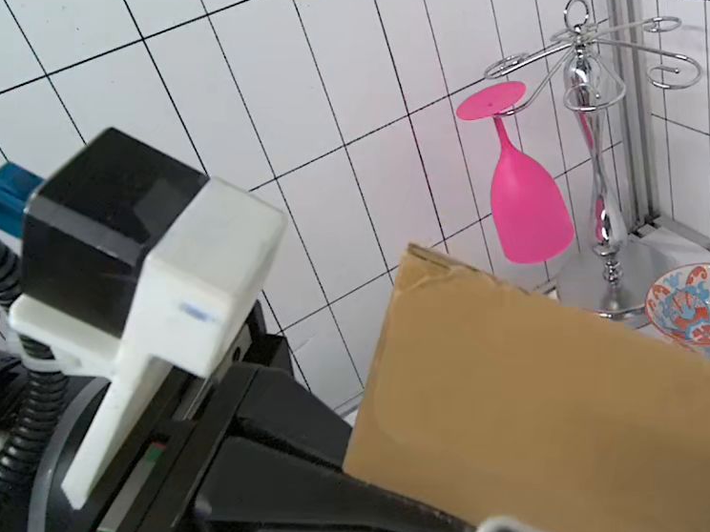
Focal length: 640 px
Input: Now find how far point (317, 116) is from point (699, 279). Answer in cm. Answer in JSON.
Output: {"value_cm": 46.0}
Input: Now find how far point (447, 418) is from point (304, 153). Answer in cm. Answer in JSON.
Output: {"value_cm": 57.3}
Input: Now find how far point (518, 307) is from point (403, 317). Answer in cm. Answer in JSON.
Output: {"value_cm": 2.6}
Input: Tell me the distance from the viewpoint to point (447, 418). Answer in cm. Answer in JSON.
Output: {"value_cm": 16.1}
